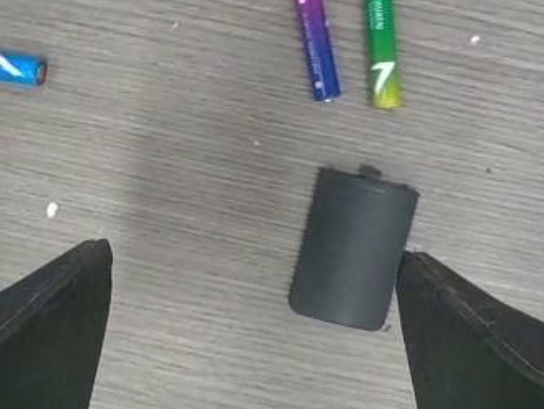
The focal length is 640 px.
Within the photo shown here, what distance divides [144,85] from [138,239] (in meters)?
0.058

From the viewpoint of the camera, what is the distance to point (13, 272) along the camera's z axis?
24.4 cm

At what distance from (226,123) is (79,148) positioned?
56 mm

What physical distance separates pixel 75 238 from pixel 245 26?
10.2 cm

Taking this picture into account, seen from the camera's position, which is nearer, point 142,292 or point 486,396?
point 486,396

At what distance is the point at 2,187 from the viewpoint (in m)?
0.240

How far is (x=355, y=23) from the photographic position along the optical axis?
0.780 ft

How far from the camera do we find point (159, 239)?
244mm

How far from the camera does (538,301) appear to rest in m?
0.251

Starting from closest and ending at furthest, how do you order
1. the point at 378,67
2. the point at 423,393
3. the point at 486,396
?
1. the point at 486,396
2. the point at 423,393
3. the point at 378,67

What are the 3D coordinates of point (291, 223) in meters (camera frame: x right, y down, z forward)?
(0.007, 0.007, 0.245)

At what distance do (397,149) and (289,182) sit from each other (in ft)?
0.140

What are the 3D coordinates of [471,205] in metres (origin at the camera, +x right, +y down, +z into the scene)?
(0.076, 0.000, 0.246)

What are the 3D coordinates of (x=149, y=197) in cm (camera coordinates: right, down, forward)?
(-4.7, -0.3, 24.2)

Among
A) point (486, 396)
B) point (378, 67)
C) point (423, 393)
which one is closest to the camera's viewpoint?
point (486, 396)

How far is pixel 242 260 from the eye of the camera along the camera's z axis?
0.246m

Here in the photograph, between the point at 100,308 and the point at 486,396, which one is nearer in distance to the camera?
the point at 486,396

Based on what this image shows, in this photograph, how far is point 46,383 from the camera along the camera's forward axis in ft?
0.352

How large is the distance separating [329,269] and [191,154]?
0.067m

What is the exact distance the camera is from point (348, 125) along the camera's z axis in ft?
0.793

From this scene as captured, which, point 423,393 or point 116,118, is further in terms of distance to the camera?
point 116,118

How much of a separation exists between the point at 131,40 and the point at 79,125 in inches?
1.47

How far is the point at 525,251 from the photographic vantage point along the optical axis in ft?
0.816
